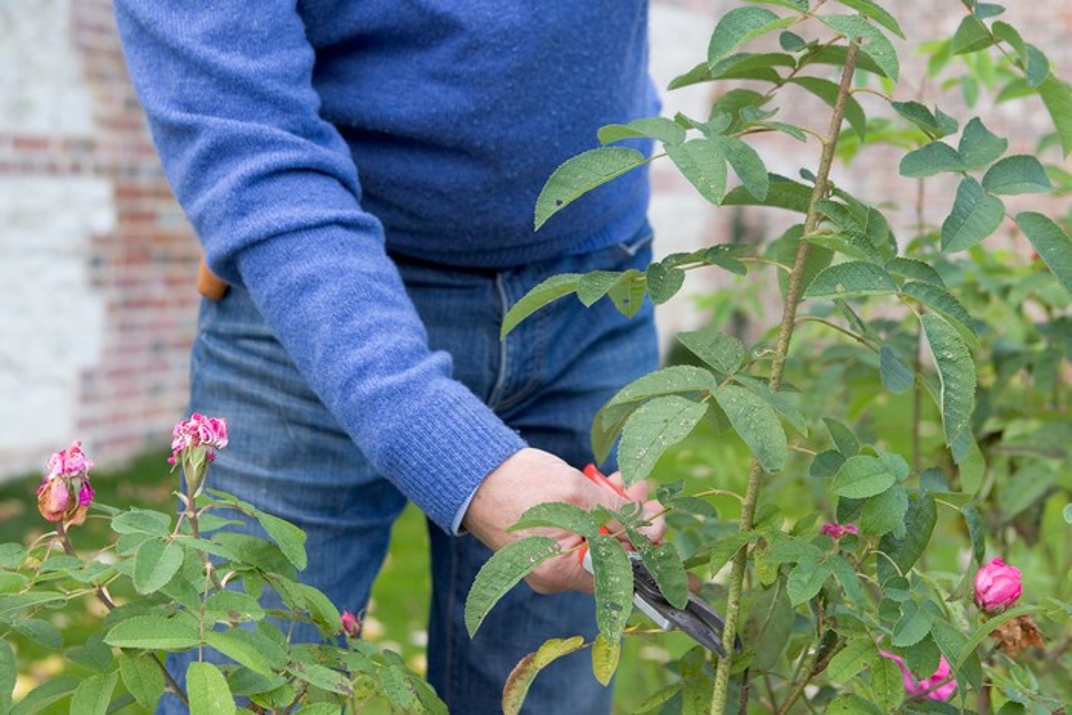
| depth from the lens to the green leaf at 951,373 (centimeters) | 137 |
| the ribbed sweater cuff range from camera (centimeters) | 155 |
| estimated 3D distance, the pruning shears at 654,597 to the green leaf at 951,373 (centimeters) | 26 |
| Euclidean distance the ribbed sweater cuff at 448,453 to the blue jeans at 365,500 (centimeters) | 37 |
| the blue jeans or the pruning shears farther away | blue jeans |
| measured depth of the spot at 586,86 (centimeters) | 185 |
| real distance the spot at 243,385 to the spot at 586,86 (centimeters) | 40 |
